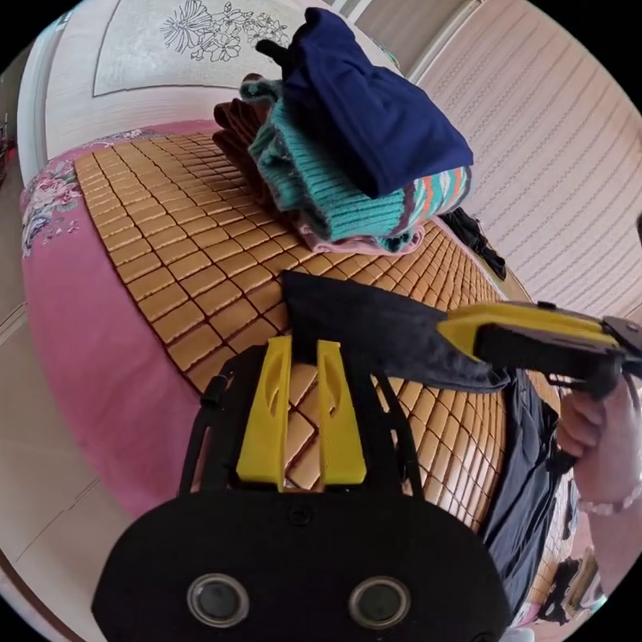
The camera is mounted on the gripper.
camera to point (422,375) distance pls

approximately 23.8 centimeters

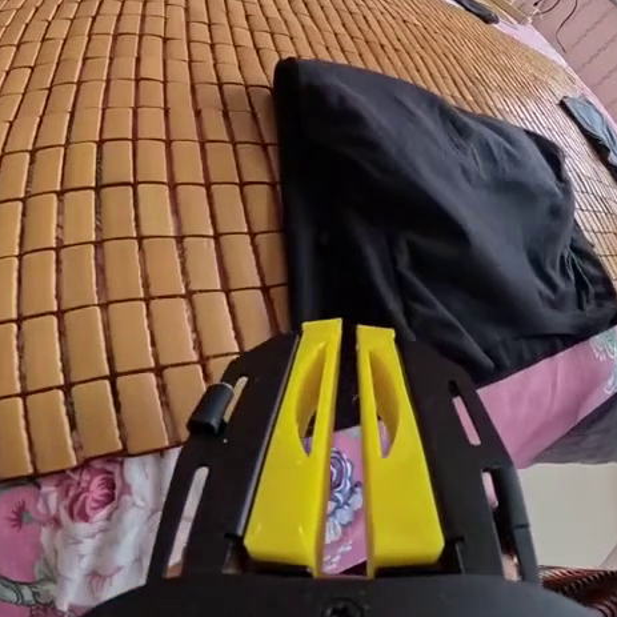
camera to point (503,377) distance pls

approximately 28.0 centimeters

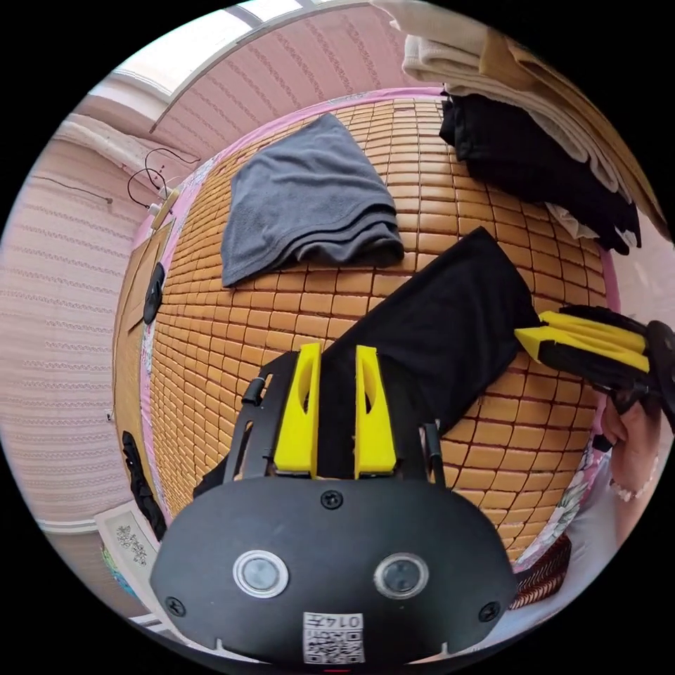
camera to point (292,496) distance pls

approximately 4.5 centimeters

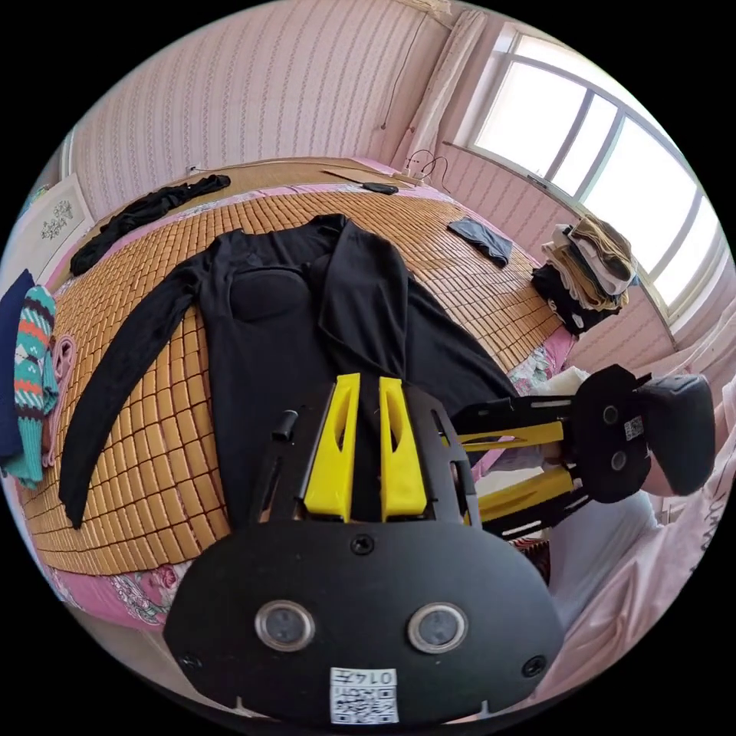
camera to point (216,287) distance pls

approximately 30.0 centimeters

